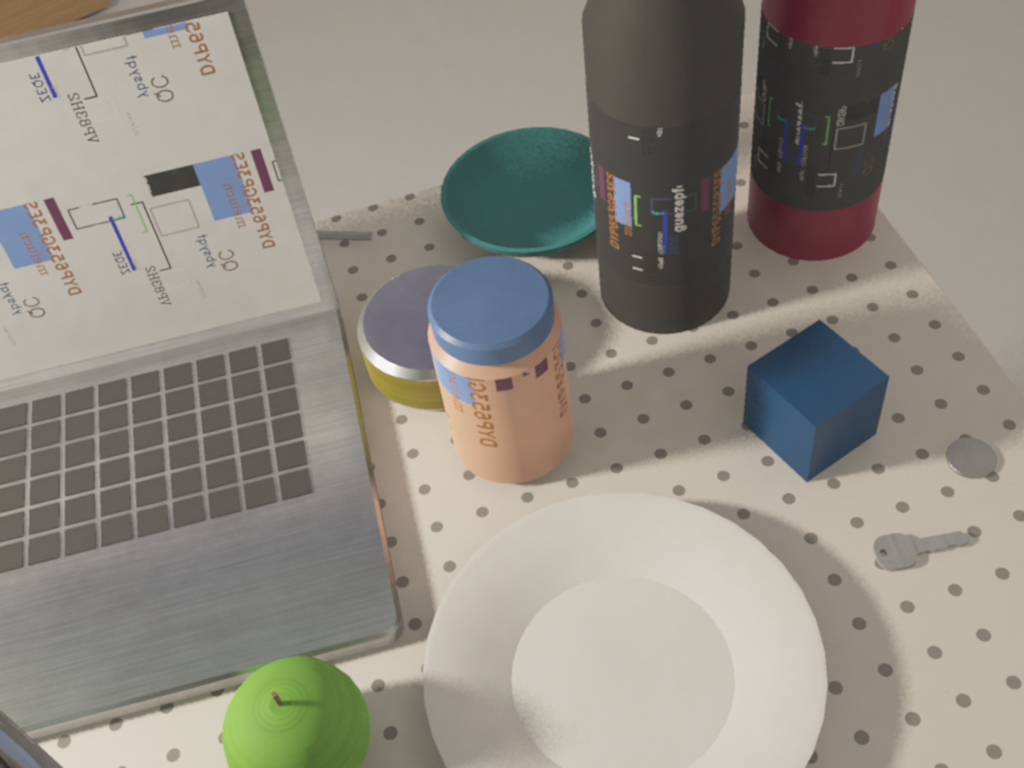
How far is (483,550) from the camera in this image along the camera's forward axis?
1.909 ft

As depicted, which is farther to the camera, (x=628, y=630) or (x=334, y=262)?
(x=334, y=262)

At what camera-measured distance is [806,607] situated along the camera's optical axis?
54.5cm

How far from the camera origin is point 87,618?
1.932 feet

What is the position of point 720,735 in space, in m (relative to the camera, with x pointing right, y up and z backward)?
(0.092, -0.156, -0.527)

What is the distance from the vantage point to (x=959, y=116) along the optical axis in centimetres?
186.4

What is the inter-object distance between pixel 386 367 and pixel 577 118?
1.39 m

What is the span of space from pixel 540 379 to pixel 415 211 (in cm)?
24.0

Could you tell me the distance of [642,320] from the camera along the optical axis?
0.67m

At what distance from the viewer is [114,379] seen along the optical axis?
68.5 centimetres

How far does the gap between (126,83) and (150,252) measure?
0.10 meters

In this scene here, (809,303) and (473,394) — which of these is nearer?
(473,394)

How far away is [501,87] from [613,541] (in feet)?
5.11

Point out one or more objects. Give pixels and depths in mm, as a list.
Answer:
- key (909, 549): 575 mm
- jar (501, 368): 550 mm

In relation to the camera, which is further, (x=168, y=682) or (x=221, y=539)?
(x=221, y=539)

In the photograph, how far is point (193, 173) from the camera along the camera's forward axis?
2.037 ft

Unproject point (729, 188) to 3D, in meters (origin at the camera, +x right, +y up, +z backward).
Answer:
(0.112, 0.101, -0.614)

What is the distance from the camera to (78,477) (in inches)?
25.29
